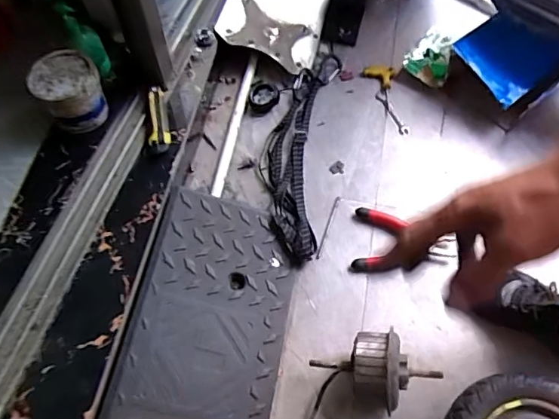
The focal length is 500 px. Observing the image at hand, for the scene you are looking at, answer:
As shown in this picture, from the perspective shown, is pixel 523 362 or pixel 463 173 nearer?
pixel 523 362

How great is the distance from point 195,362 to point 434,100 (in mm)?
747

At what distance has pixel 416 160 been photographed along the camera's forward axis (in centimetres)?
104.7

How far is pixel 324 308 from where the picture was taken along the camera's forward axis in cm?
89.5

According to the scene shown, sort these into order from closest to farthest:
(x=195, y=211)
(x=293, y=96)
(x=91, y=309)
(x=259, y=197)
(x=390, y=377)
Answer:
(x=390, y=377) < (x=91, y=309) < (x=195, y=211) < (x=259, y=197) < (x=293, y=96)

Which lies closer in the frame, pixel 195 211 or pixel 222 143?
pixel 195 211

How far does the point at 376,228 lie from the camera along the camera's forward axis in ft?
3.12

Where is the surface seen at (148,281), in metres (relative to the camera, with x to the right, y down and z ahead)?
(-0.220, 0.121, 0.832)

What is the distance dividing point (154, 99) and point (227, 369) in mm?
527

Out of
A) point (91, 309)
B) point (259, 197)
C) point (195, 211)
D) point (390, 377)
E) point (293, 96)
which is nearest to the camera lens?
point (390, 377)

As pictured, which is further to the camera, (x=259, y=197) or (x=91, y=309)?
(x=259, y=197)

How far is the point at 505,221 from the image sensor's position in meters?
0.34

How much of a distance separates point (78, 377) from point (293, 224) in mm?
442

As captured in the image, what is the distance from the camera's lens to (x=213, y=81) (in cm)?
110.6

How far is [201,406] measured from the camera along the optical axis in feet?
2.55

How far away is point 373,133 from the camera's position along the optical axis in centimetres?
107.0

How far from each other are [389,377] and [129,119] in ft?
2.18

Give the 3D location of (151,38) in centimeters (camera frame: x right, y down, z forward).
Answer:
(-27.5, -36.7, 106.6)

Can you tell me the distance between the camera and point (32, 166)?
94.1cm

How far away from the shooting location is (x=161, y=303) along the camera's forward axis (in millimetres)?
823

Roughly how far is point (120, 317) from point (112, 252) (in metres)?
0.12

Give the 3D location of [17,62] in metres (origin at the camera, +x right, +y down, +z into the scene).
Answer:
(-0.564, -0.318, 1.070)

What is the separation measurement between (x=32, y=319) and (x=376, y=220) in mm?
623
